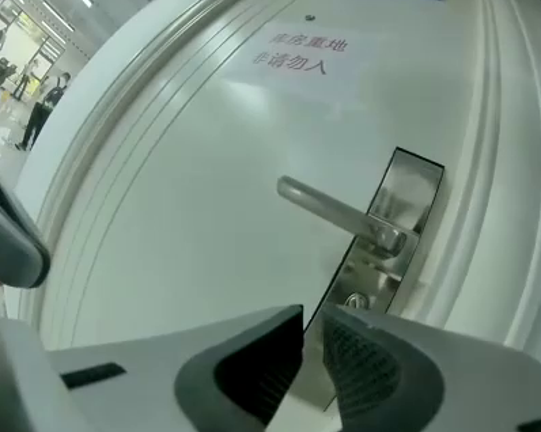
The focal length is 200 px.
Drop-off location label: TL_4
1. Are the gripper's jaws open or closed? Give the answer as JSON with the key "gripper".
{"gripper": "closed"}
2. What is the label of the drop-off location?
The drop-off location is labelled TL_4.
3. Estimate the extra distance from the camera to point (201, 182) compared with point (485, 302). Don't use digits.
twenty-one centimetres
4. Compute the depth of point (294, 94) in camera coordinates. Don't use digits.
thirty centimetres
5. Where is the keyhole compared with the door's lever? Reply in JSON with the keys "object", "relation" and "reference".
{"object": "keyhole", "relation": "below", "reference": "lever"}
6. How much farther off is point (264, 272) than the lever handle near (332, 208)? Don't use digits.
seven centimetres
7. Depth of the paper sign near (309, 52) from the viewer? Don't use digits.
thirty-two centimetres
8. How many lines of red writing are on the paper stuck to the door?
Two lines
